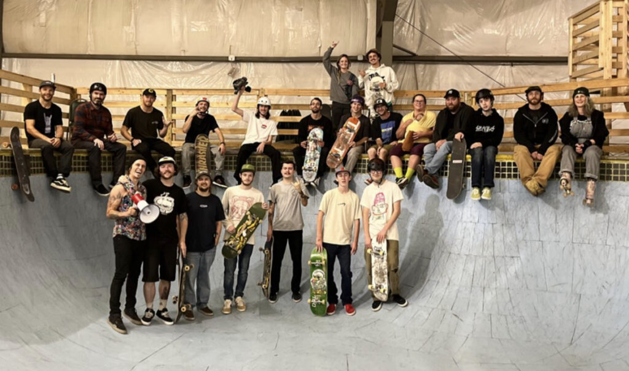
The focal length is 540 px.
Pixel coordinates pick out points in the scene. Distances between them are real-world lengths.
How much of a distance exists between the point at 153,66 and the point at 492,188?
8.62 meters

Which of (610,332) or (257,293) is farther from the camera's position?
(257,293)

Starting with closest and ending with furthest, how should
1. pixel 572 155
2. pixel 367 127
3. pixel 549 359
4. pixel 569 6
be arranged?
1. pixel 549 359
2. pixel 572 155
3. pixel 367 127
4. pixel 569 6

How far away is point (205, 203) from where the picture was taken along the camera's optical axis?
6133mm

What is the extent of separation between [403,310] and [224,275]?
6.96ft

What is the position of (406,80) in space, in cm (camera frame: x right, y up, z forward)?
(209, 237, 1235)

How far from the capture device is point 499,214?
22.1 ft

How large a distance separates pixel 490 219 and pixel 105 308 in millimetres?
4680

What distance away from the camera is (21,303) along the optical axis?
5.46 metres

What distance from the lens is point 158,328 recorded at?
5.81 m

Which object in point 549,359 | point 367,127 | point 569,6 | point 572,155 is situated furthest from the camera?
point 569,6

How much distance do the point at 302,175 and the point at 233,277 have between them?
2145 millimetres

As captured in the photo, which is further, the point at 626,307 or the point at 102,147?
the point at 102,147

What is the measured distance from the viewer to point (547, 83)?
12.1 metres

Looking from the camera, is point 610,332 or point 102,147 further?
point 102,147

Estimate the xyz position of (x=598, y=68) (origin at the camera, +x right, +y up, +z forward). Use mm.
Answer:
(4275, 1756, 8180)

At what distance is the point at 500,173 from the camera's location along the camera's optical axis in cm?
685

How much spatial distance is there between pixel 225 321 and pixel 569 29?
23.8 ft

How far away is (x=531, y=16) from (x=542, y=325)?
8.56 m

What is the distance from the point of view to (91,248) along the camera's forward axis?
6.90 metres

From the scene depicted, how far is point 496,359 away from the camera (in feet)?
17.0

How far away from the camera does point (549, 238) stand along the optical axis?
642 centimetres

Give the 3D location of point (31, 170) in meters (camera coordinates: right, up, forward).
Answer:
(-3.33, 0.18, 6.40)
